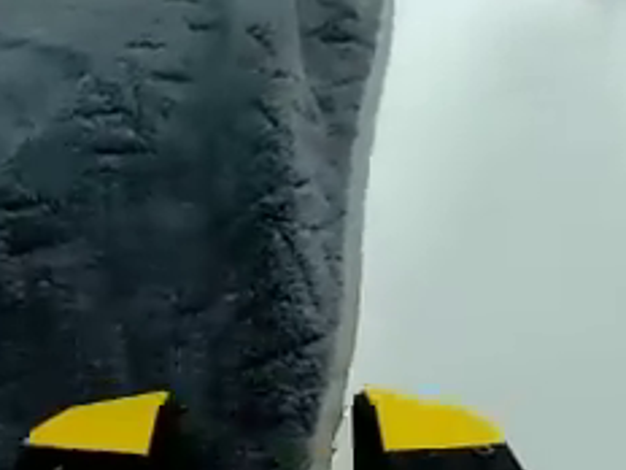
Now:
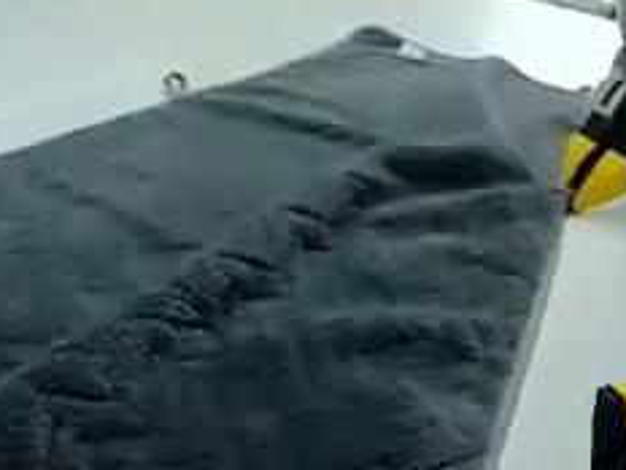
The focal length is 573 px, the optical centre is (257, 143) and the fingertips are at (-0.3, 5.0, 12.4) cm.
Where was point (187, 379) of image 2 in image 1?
[109, 178]
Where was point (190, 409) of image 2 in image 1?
[112, 209]
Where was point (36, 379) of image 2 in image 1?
out of view
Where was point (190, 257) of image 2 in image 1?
[112, 66]
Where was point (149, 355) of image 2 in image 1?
[70, 152]
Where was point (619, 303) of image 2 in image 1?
[549, 81]
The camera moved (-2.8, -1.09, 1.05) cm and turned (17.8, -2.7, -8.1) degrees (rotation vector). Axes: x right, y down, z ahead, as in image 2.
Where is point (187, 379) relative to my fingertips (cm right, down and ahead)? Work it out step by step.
Same point in image 1: (109, 178)
Lens distortion: large, but it mostly cancels out here
Without the rotation = (109, 178) rotated by (-17.8, 2.7, 8.1) degrees = (112, 343)
Parallax in x = 112 - 187 = -75 px
Pixels from centre = 112 - 257 = -145 px
Depth = (focal length · move right - pixels from centre · move ahead) / parallax = (573 · (-2.8) - (-145) · 1.05) / (-75) = (-1604.4 - (-152.25)) / (-75) = -1452.15 / (-75) = 19.4 cm
Right of the camera ≈ -2.5 cm
Down from the camera ≈ 8.5 cm
From the fingertips = (right, down, depth) - fingertips = (-2.5, 8.5, 19.4) - (-0.3, 5.0, 12.4) = (-2.2, 3.5, 7.0) cm
Is that point where the fingertips would close? no
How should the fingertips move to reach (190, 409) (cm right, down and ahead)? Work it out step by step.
Same point in image 1: (112, 209)
Lens distortion: large, but it mostly cancels out here
Without the rotation = (112, 209) rotated by (-17.8, 2.7, 8.1) degrees = (108, 378)
Parallax in x = 108 - 190 = -82 px
Pixels from centre = 108 - 257 = -149 px
Depth = (focal length · move right - pixels from centre · move ahead) / parallax = (573 · (-2.8) - (-149) · 1.05) / (-82) = (-1604.4 - (-156.45)) / (-82) = -1447.95 / (-82) = 17.7 cm
Right of the camera ≈ -2.2 cm
Down from the camera ≈ 9.0 cm
From the fingertips = (right, down, depth) - fingertips = (-2.2, 9.0, 17.7) - (-0.3, 5.0, 12.4) = (-1.9, 4.0, 5.3) cm
Is that point where the fingertips would close? no
